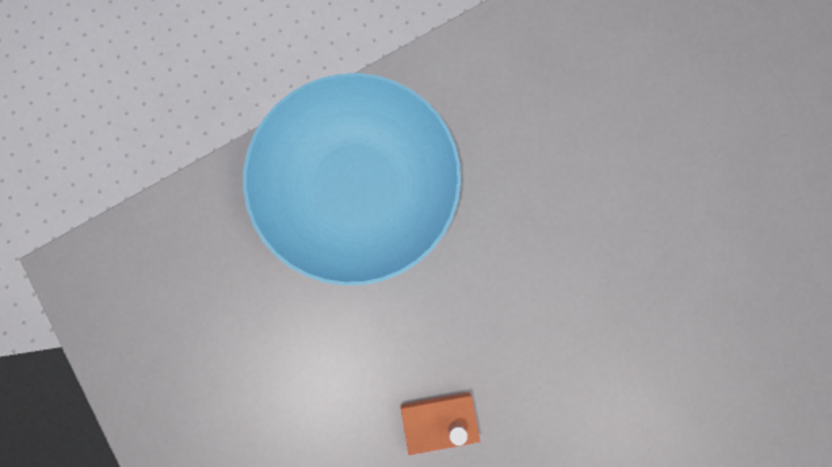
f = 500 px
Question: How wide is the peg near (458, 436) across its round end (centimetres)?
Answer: 1.3cm

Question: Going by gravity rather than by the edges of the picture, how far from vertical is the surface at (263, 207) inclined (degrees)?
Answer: 37°

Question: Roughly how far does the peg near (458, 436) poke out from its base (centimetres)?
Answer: 1.9cm

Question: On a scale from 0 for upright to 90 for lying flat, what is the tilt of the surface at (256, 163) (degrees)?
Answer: 33°

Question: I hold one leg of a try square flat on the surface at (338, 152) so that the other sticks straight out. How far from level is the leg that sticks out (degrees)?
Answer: 89°

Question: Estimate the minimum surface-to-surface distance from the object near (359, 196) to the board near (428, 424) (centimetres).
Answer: 10.9cm

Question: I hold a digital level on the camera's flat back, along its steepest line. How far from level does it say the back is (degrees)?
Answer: 7°

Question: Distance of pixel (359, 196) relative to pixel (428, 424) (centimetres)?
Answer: 20.5cm

